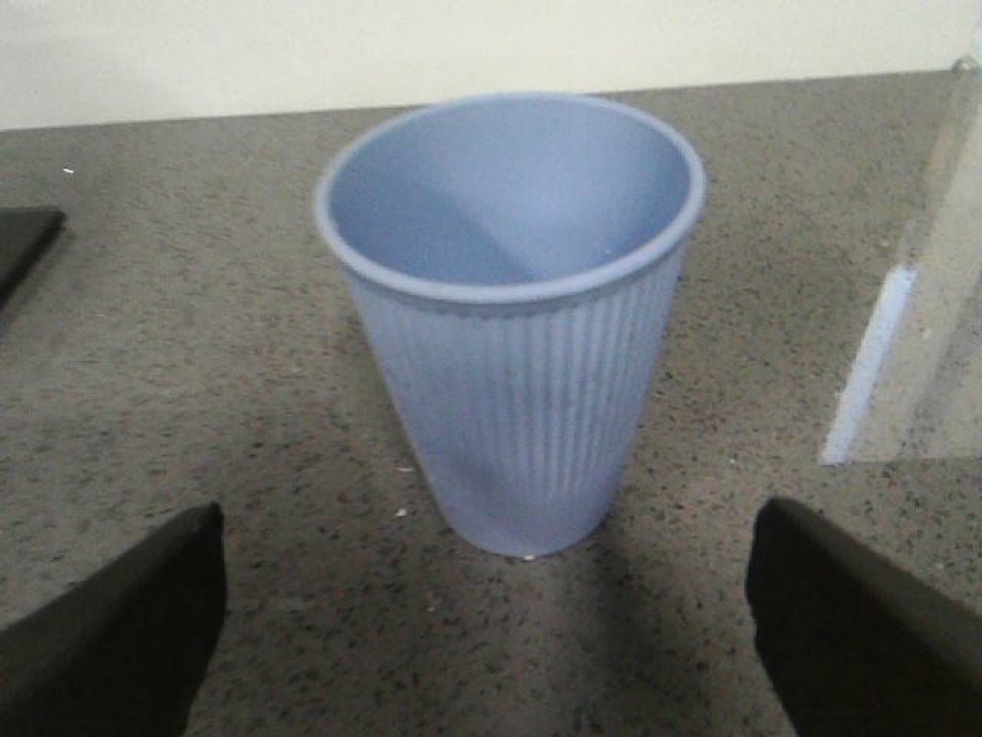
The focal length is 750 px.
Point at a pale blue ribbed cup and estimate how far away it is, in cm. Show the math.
Pixel: (507, 231)
Endpoints: (469, 99), (623, 462)
Size in the image = √((623 - 469)² + (462 - 99)²) = 394 px
Physical size ≈ 10.1 cm
Distance from the camera = focal length · physical size / size in the image = 750 · 10.1 / 394 = 19.2 cm
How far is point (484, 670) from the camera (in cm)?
19.3
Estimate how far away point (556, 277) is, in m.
0.217
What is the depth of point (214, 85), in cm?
43.3
